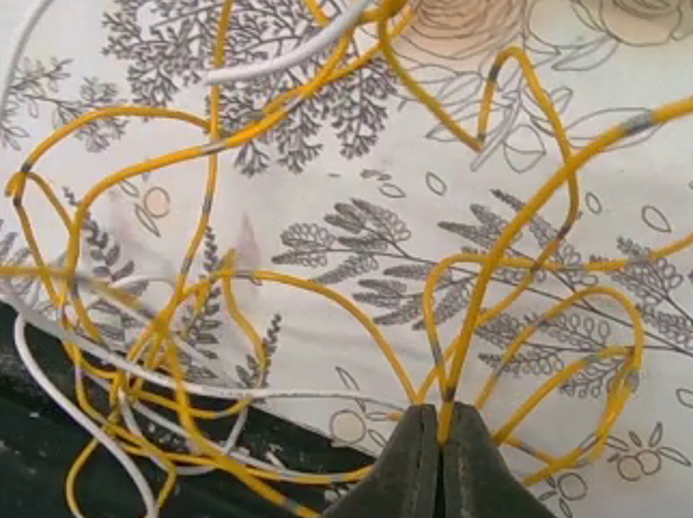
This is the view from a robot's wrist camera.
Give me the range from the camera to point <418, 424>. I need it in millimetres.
The camera is 130 millimetres from point <418, 424>.
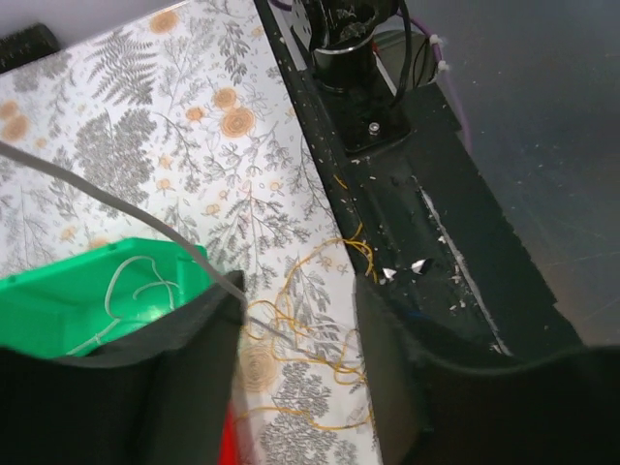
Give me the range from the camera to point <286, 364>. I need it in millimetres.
The camera is 318 millimetres from point <286, 364>.
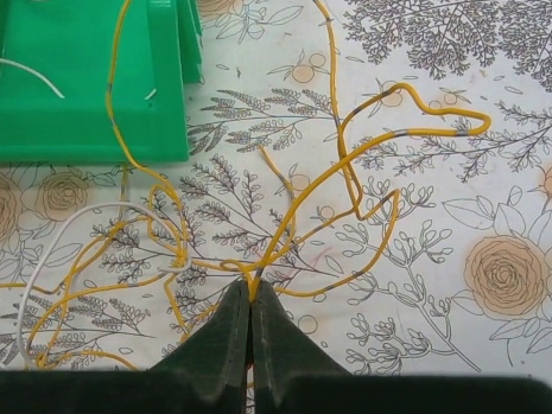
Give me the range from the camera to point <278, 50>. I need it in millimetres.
The camera is 252 millimetres from point <278, 50>.
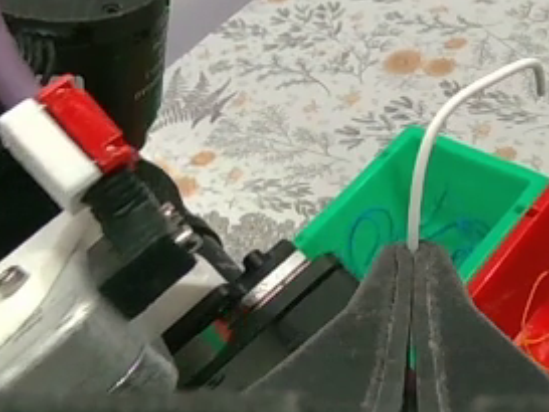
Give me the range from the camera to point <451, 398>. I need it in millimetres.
The camera is 76 millimetres from point <451, 398>.
